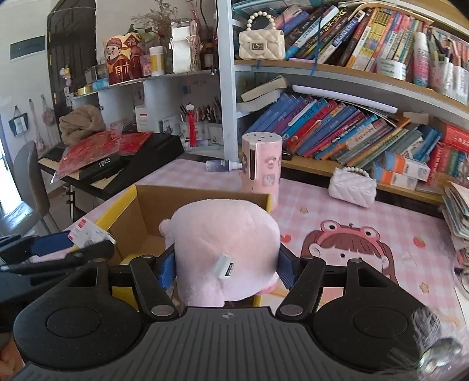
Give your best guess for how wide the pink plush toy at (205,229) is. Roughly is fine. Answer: I'd say 6 cm.
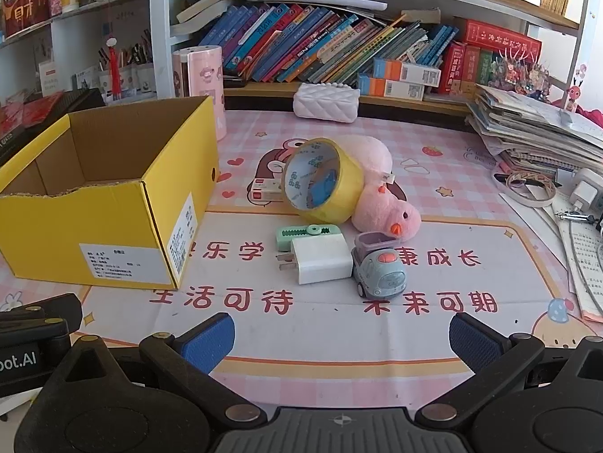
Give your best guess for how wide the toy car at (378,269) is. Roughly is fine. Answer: I'd say 5 cm.
